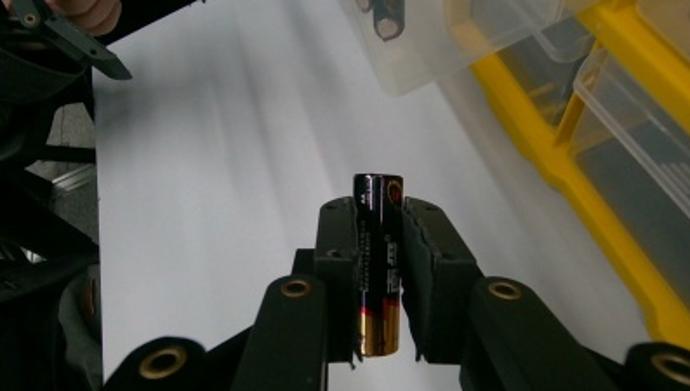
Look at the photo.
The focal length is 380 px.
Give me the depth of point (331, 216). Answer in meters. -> 0.096 meters
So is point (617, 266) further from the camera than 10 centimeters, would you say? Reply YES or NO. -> YES
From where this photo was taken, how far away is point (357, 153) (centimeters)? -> 28.8 centimeters
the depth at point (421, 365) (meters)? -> 0.217 meters
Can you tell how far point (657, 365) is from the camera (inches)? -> 2.2 inches
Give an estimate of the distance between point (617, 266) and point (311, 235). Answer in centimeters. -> 18.2 centimeters
